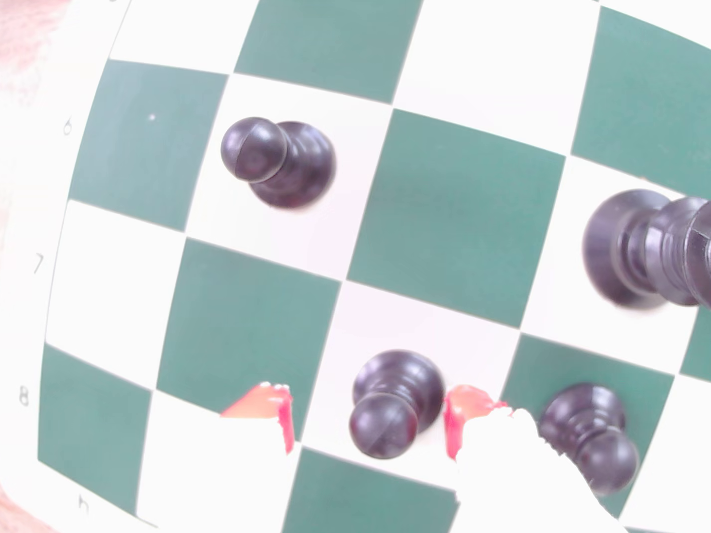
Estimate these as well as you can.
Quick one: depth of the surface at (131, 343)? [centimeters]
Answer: 13.5 centimeters
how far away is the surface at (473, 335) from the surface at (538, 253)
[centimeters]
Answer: 2.1 centimeters
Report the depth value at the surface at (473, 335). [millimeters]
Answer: 122 millimeters
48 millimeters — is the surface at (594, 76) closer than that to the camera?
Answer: no
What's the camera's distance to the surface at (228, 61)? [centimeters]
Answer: 12.8 centimeters
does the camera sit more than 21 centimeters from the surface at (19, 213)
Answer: no
